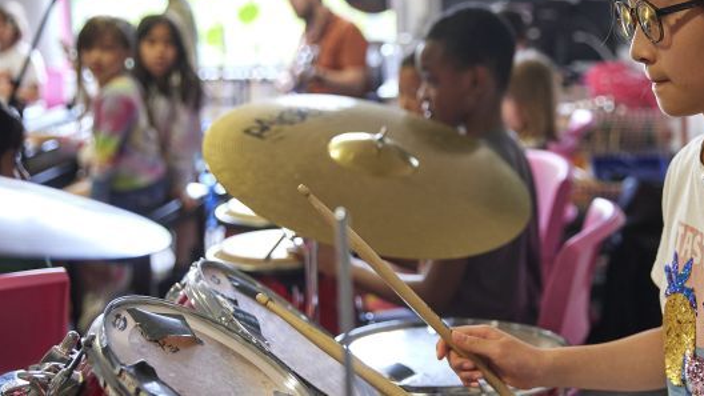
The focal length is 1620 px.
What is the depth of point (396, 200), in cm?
223.1
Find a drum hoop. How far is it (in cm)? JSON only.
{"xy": [450, 323], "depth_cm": 235.5}
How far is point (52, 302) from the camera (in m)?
2.316
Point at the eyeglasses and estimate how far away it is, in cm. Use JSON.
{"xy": [655, 15], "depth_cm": 180.5}
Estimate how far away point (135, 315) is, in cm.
172.5
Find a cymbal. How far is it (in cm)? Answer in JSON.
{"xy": [368, 175], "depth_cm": 223.1}
